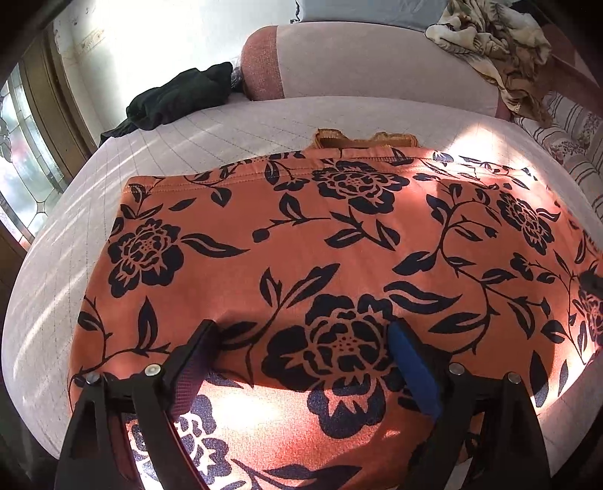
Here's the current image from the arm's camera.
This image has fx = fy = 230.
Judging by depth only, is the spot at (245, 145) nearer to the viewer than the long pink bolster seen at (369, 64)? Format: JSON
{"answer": true}

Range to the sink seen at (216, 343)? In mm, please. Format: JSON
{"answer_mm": null}

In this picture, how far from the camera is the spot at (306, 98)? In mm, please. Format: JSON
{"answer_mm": 414}

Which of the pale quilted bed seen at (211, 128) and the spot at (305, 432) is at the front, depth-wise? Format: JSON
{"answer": "spot at (305, 432)"}

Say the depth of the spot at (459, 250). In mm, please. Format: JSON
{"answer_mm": 124}

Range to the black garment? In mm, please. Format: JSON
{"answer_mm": 358}

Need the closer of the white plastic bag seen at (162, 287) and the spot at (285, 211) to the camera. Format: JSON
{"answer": null}

